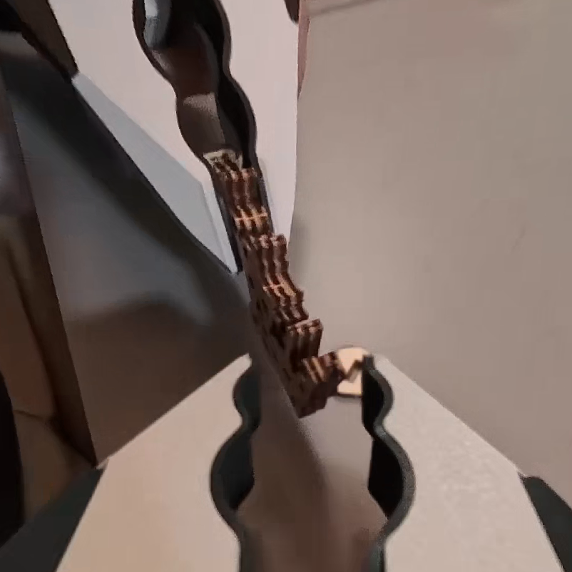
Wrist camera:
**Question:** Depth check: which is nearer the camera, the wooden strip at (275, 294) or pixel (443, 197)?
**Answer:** The wooden strip at (275, 294) is closest.

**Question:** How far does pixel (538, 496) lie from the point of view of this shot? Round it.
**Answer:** Maybe 8 cm.

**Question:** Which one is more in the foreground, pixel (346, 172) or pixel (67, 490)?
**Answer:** I'd say pixel (67, 490).

